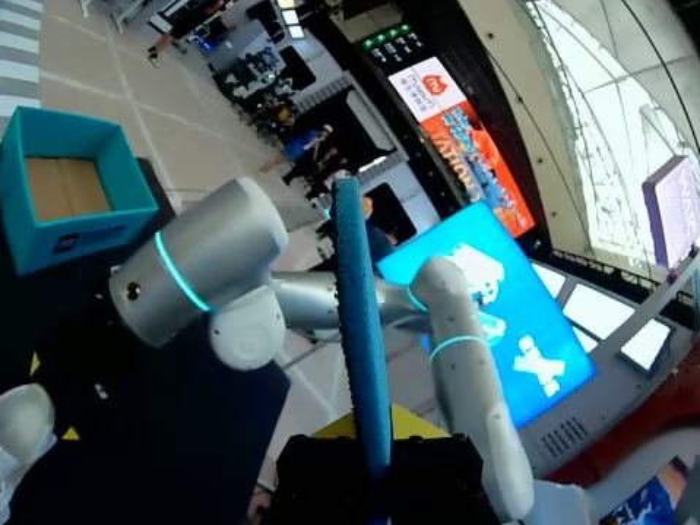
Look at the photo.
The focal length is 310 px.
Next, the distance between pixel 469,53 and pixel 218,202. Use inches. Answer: It's about 308.1 inches.
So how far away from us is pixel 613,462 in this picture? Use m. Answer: Pixel 613,462 sits about 1.226 metres away.
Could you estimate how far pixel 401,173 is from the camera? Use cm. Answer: Around 762.0 centimetres.
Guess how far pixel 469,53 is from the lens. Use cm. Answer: 567.0 centimetres from the camera.
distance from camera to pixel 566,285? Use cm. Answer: I'd say 334.5 centimetres.
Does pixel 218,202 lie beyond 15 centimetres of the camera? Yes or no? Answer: Yes
